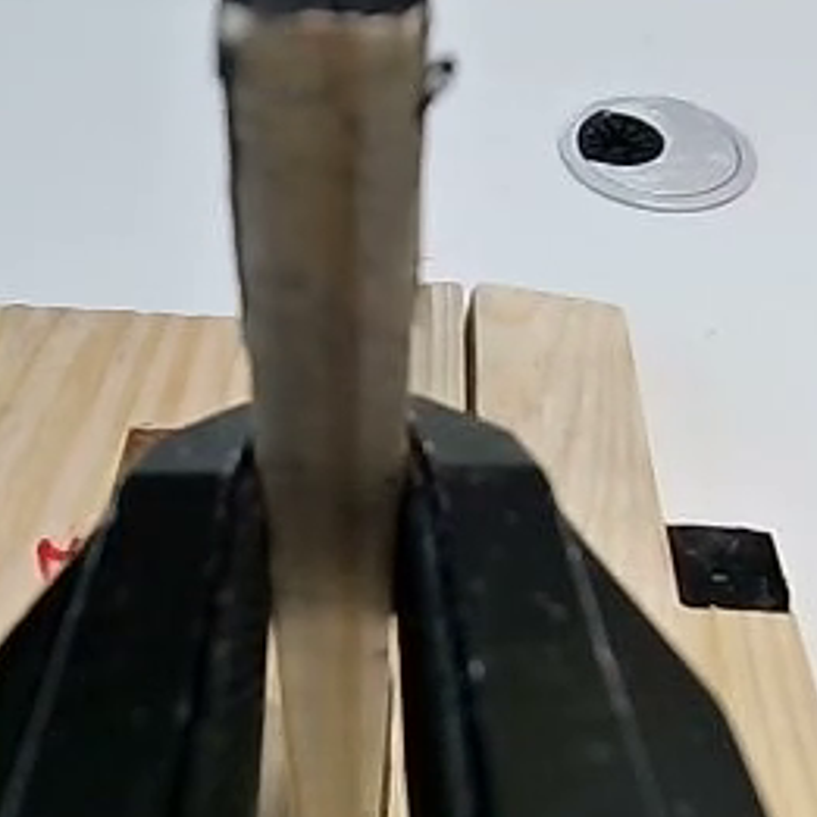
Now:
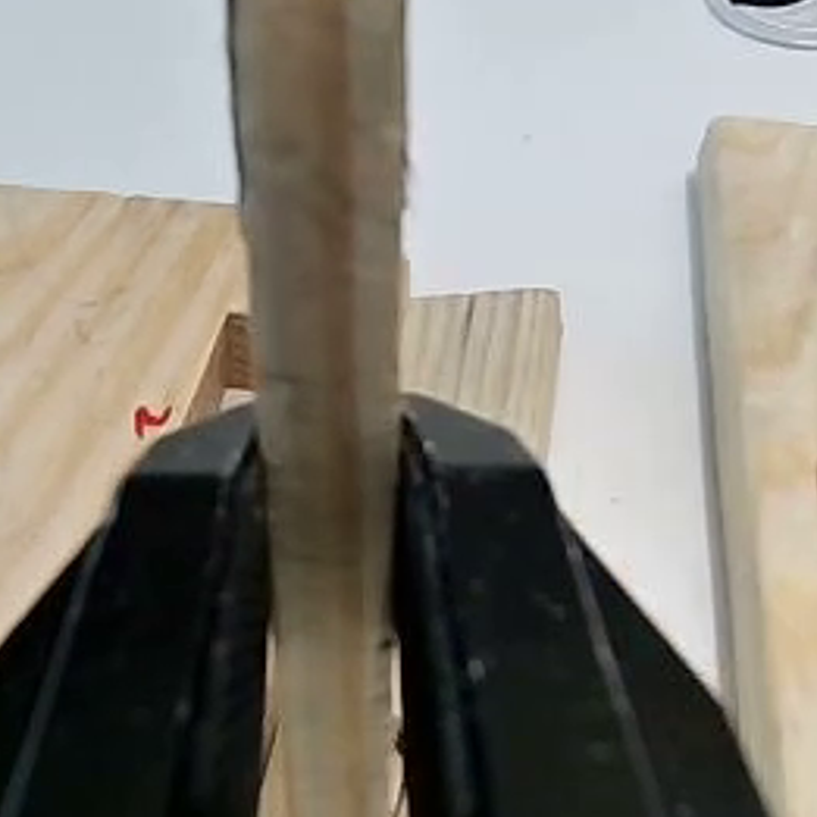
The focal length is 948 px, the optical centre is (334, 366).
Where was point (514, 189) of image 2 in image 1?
hidden
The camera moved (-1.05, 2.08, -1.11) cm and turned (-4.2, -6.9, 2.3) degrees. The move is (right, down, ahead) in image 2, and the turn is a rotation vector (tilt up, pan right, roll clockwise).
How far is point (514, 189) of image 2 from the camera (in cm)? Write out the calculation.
Same point in image 1: hidden, so can't triangulate
Estimated depth ≈ 24.9 cm
